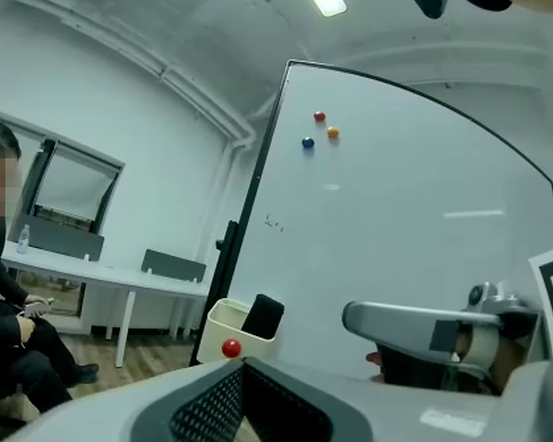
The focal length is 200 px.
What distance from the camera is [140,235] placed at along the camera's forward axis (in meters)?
1.834

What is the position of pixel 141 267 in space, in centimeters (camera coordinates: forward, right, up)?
(170.8, -137.5, -43.1)

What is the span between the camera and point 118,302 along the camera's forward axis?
56.49 inches

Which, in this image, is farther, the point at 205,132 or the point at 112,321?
the point at 205,132

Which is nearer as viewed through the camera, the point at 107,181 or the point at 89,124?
the point at 89,124

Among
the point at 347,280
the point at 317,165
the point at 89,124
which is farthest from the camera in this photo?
the point at 89,124

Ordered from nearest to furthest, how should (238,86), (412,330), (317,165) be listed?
(412,330), (317,165), (238,86)

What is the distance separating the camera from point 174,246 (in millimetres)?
2181

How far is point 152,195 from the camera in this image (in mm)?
1958

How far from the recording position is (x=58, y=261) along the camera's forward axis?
89.0 centimetres

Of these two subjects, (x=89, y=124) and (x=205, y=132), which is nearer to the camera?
(x=89, y=124)

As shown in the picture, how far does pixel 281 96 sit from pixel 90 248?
1.910 m

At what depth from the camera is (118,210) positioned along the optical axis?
1.648 metres

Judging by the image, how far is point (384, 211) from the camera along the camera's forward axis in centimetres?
43.7

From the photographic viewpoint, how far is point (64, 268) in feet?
2.755

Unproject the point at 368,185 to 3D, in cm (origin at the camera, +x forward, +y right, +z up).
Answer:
(45.7, 20.9, 8.5)

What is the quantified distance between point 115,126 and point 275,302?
2335 mm

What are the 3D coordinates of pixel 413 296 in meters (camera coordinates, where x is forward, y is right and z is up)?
(0.380, 0.300, -0.144)

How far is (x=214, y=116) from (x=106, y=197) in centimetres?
160.6

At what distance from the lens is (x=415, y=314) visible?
0.098 meters

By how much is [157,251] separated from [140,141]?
1241 millimetres

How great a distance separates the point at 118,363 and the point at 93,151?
1.984m

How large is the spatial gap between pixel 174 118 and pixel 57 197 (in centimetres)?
156.1
